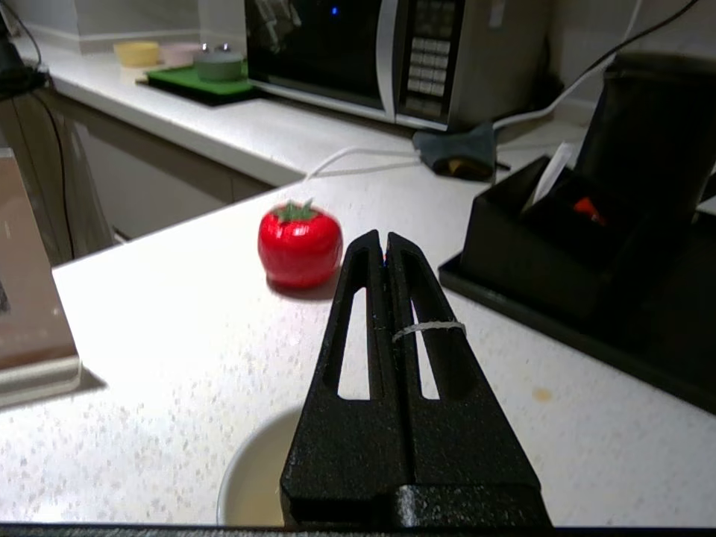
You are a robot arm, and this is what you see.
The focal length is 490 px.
Prompt: Work out which of the spot at pixel (x=60, y=27) and the spot at pixel (x=200, y=30) is closer to the camera.
1: the spot at pixel (x=60, y=27)
2: the spot at pixel (x=200, y=30)
Response: 1: the spot at pixel (x=60, y=27)

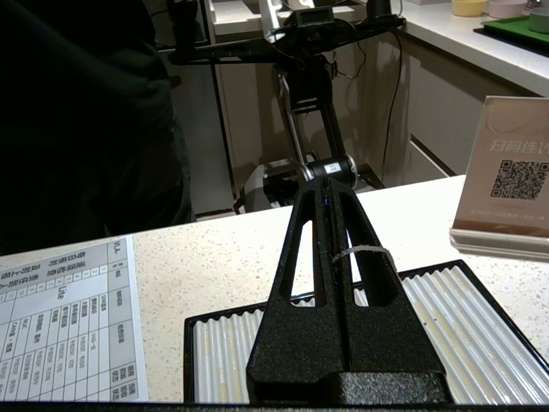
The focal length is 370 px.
Prompt: Work out which of the spot at pixel (x=213, y=80) and the spot at pixel (x=204, y=168) is closer to the camera.
1: the spot at pixel (x=213, y=80)
2: the spot at pixel (x=204, y=168)
Response: 1: the spot at pixel (x=213, y=80)

